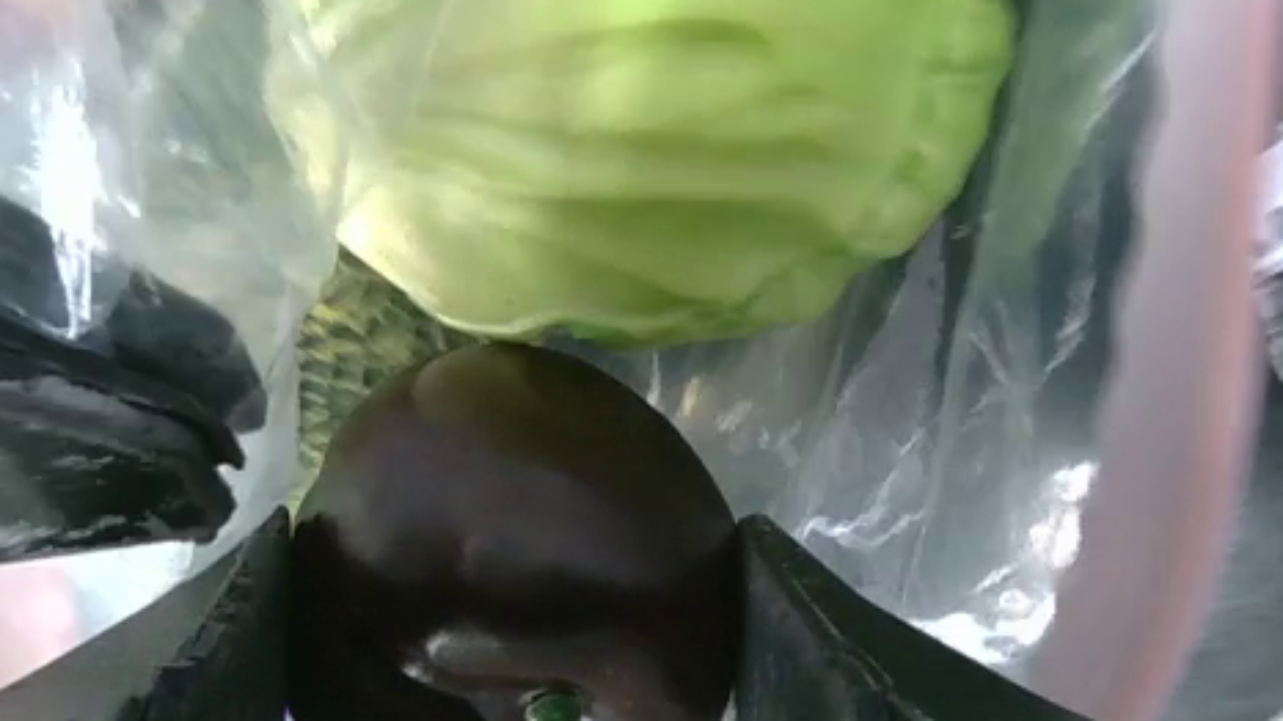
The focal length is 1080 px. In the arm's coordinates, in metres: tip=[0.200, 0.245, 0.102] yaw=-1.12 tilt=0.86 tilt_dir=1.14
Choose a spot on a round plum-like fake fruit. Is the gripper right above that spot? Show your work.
Round plum-like fake fruit: pixel (505, 645)
Where the gripper would land: (800, 396)
Offset right in the picture ≈ 0.018 m (measured parallel to the ground, though from here the point appears left of the landing spot)
Offset up in the picture ≈ 0.000 m
Picture right, in the arm's axes = (cos(yaw), sin(yaw)) = (cos(-1.12), sin(-1.12)) = (0.436, -0.900)
Picture up, in the arm's axes = (-sin(yaw), cos(yaw)) = (0.900, 0.436)
Move = offset right × picture right + offset up × picture up = 0.018 × (0.436, -0.900) + 0.000 × (0.900, 0.436) = (0.008, -0.016) m
Target = tip + move = (0.200, 0.245) + (0.008, -0.016) = (0.208, 0.229) m
Length of the move = √(0.008² + (-0.016)²) = 0.018 m
Lined up (within 0.02 m)? 0.018 < 0.02, so yes
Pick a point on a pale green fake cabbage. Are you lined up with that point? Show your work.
Pale green fake cabbage: pixel (664, 53)
Where the gripper would land: (800, 396)
Offset right in the picture ≈ 0.006 m (measured parallel to the ground, though from here the point appears left of the landing spot)
Offset up in the picture ≈ 0.065 m
Picture right, in the arm's axes = (cos(yaw), sin(yaw)) = (cos(-1.12), sin(-1.12)) = (0.436, -0.900)
Picture up, in the arm's axes = (-sin(yaw), cos(yaw)) = (0.900, 0.436)
Move = offset right × picture right + offset up × picture up = 0.006 × (0.436, -0.900) + 0.065 × (0.900, 0.436) = (0.061, 0.023) m
Target = tip + move = (0.200, 0.245) + (0.061, 0.023) = (0.261, 0.268) m
Length of the move = √(0.061² + 0.023²) = 0.065 m
Lined up (within 0.02 m)? 0.065 ≥ 0.02, so no
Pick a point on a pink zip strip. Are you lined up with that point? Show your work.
Pink zip strip: pixel (1188, 273)
Where the gripper would land: (800, 396)
Offset right in the picture ≈ 0.066 m
Offset up in the picture ≈ 0.031 m
Picture right, in the arm's axes = (cos(yaw), sin(yaw)) = (cos(-1.12), sin(-1.12)) = (0.436, -0.900)
Picture up, in the arm's axes = (-sin(yaw), cos(yaw)) = (0.900, 0.436)
Move = offset right × picture right + offset up × picture up = 0.066 × (0.436, -0.900) + 0.031 × (0.900, 0.436) = (0.057, -0.046) m
Target = tip + move = (0.200, 0.245) + (0.057, -0.046) = (0.257, 0.199) m
Length of the move = √(0.057² + (-0.046)²) = 0.073 m
Lined up (within 0.02 m)? 0.073 ≥ 0.02, so no
